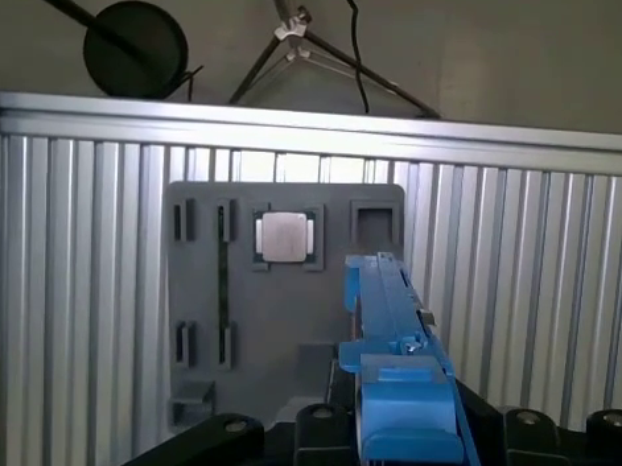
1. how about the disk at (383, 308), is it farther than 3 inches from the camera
Yes.
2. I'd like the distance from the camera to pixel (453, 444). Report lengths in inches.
About 4 inches.
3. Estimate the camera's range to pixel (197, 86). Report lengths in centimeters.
Approximately 129 centimeters.
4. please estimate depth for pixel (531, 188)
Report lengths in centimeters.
Approximately 45 centimeters.
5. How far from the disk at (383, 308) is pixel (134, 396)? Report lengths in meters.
It's about 0.40 meters.
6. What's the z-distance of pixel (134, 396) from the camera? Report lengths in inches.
Estimated at 19 inches.
